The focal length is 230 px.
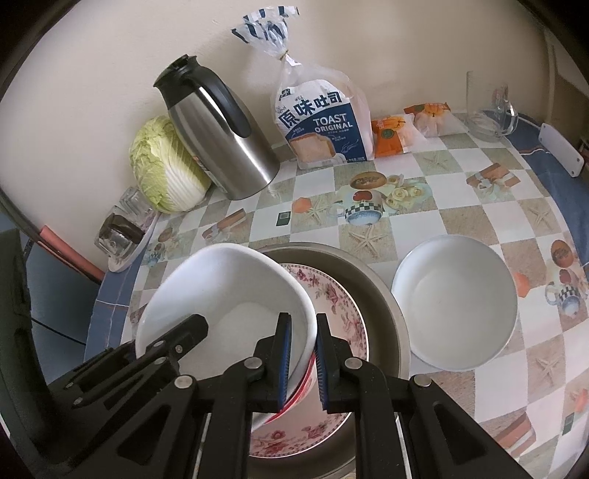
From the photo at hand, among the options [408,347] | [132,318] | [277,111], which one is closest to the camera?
[408,347]

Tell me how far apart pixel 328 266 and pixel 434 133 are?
1.040 ft

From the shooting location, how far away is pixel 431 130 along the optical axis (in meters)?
0.291

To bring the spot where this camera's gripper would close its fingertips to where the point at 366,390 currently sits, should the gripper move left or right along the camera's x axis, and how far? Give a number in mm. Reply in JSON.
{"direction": "right", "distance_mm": 21}

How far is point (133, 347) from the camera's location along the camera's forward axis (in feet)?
0.382

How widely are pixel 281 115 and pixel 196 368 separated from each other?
0.322 meters

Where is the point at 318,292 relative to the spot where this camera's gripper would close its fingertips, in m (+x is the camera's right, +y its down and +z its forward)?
(0.018, -0.006, 0.081)

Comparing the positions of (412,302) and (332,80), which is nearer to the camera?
(412,302)

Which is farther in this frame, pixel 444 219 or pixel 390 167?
pixel 390 167

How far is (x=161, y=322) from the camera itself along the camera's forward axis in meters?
0.132

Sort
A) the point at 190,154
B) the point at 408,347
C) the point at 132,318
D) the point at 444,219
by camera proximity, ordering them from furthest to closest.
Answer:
the point at 132,318, the point at 190,154, the point at 444,219, the point at 408,347

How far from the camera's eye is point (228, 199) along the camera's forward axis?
42.0 centimetres

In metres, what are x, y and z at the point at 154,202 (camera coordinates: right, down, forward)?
(-0.293, -0.116, 0.381)

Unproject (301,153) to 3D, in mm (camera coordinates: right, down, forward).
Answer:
(4, -170, 334)

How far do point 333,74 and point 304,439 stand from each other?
15.92 inches

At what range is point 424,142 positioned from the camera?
279 mm

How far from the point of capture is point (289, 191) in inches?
14.08

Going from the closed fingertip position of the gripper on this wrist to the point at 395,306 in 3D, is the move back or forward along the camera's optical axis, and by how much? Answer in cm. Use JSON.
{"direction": "forward", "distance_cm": 2.8}

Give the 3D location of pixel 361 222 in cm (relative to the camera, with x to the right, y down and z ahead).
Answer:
(8.0, -4.8, 27.7)

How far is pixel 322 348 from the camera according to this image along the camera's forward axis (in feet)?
0.291

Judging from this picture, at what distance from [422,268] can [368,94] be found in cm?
37.7

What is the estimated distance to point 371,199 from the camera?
28.7cm

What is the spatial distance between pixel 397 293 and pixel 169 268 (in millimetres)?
399

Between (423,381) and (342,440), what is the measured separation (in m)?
0.103

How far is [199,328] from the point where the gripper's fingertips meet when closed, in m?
0.071

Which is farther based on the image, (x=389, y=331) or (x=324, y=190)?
(x=324, y=190)

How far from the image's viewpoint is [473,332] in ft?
0.474
